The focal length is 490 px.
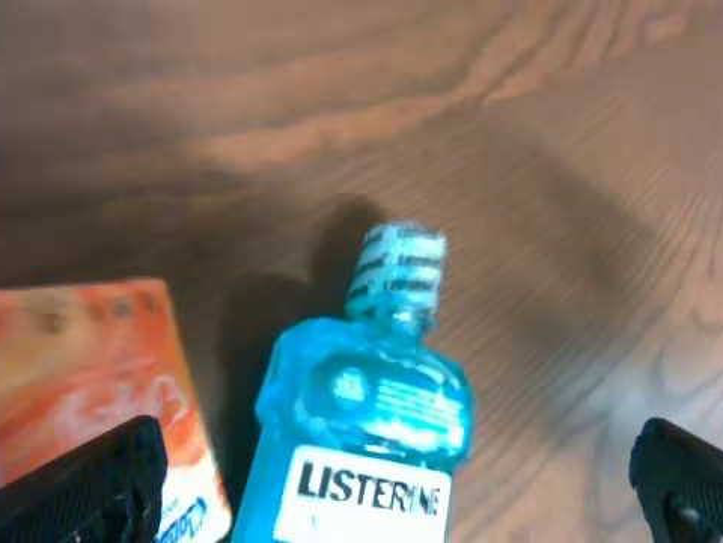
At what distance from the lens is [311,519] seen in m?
0.131

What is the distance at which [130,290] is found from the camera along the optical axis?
128 millimetres

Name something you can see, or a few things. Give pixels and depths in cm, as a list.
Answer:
- blue Listerine bottle [362,408]: 14.0 cm
- orange snack pack [44,376]: 10.6 cm

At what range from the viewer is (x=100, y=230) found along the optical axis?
153 mm

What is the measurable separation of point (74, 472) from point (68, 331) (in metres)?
0.047

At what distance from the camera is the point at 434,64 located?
24.4 cm

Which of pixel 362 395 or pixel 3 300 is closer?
pixel 3 300

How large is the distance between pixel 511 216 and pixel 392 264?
11.1 centimetres

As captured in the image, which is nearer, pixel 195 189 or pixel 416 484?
pixel 416 484

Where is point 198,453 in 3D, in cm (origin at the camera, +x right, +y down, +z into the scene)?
(-4.2, 4.7, 12.9)

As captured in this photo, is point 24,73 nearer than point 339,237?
Yes

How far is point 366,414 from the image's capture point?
14.0 cm

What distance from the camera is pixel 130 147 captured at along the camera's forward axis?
0.163 m

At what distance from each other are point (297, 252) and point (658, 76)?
1.183 feet

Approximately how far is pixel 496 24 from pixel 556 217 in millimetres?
118

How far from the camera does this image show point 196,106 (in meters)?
0.177

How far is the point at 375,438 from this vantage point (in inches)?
5.55

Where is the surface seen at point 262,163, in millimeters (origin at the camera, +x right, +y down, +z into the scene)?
(-36, -40, 185)
